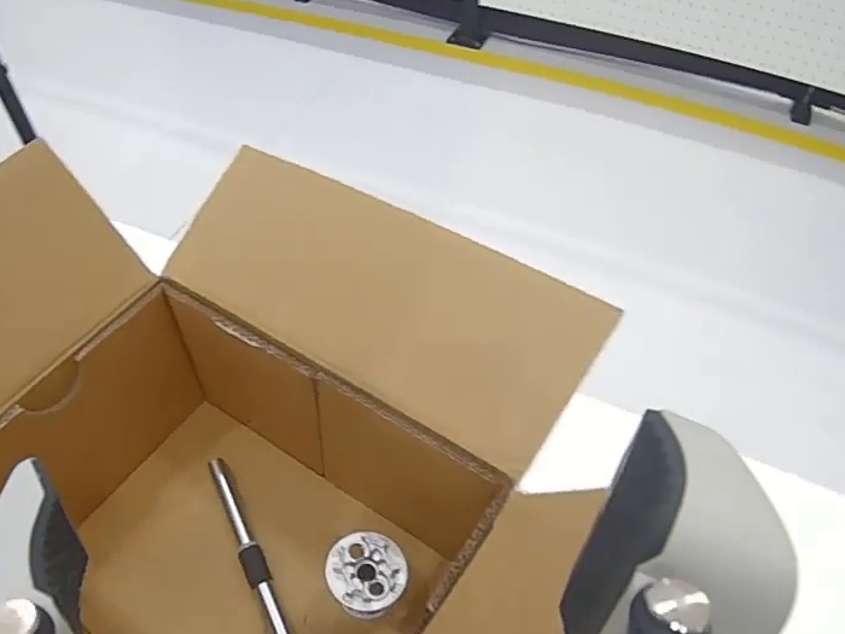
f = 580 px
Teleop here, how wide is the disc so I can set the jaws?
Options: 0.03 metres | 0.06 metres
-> 0.06 metres
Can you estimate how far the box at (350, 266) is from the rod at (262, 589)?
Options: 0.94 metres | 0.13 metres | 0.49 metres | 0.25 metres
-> 0.25 metres
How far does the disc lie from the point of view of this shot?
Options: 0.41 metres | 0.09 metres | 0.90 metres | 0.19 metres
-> 0.41 metres
